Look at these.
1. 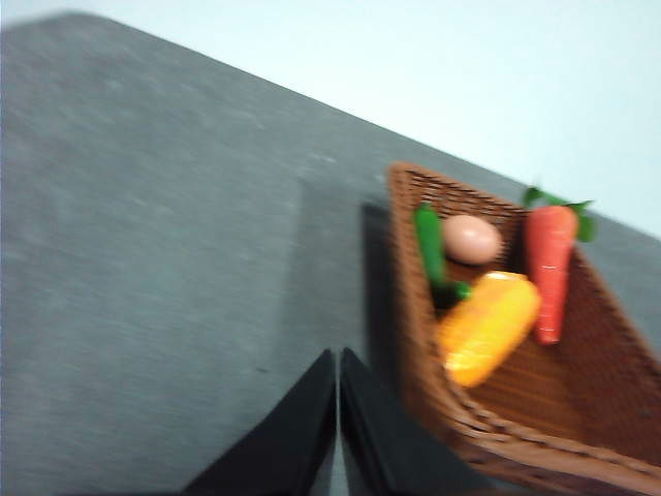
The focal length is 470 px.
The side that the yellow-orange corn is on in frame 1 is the right.
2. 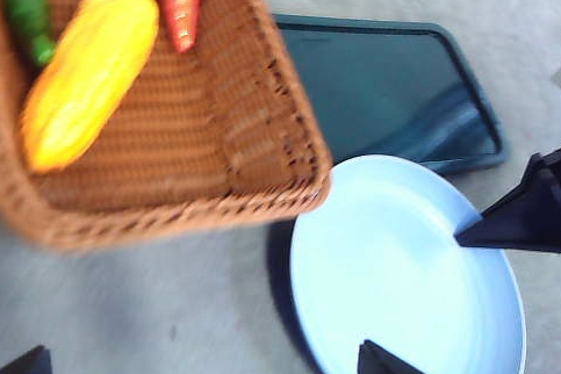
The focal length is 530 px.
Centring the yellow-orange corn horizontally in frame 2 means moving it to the right.
